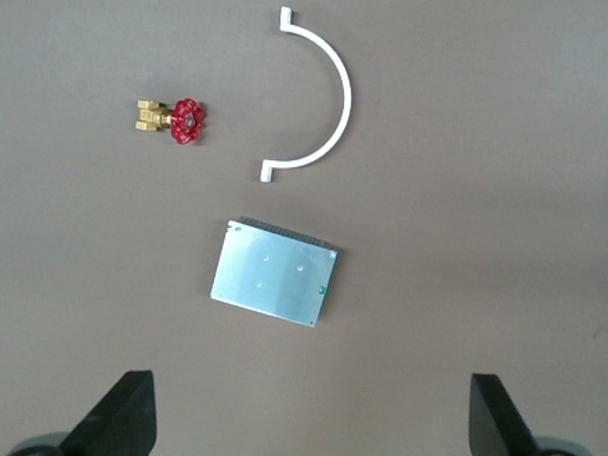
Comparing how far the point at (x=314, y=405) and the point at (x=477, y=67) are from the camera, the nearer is the point at (x=477, y=67).
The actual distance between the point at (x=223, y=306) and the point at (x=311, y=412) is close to one hundred eighty-three millimetres.
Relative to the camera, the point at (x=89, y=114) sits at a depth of six hundred fifty-five millimetres.
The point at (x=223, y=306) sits six hundred ninety-three millimetres from the camera.
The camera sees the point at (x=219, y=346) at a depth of seven hundred six millimetres.
